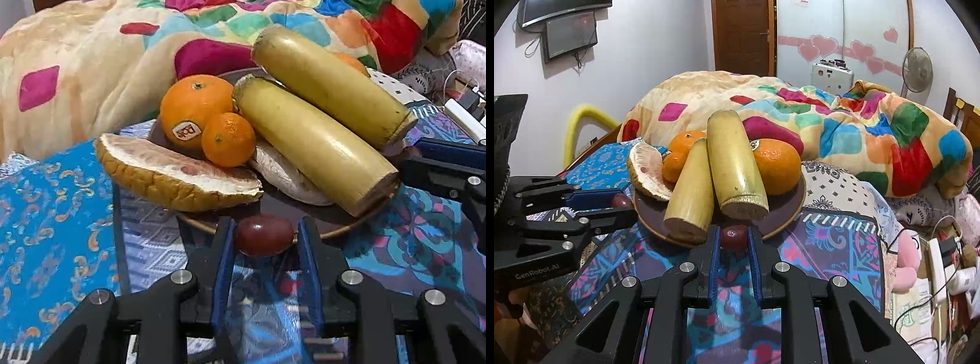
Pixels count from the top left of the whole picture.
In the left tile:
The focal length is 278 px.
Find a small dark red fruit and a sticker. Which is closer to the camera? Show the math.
Small dark red fruit: pixel (264, 235), depth ~ 11.2 cm
Sticker: pixel (186, 131), depth ~ 17.5 cm
Compare the depths: 11.2 < 17.5
Closer: small dark red fruit
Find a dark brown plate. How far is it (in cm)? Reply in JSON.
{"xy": [326, 229], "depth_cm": 13.9}
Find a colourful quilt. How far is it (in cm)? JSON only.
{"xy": [223, 18], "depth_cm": 53.1}
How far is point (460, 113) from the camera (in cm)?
53.1
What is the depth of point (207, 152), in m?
0.163
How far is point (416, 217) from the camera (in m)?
0.168
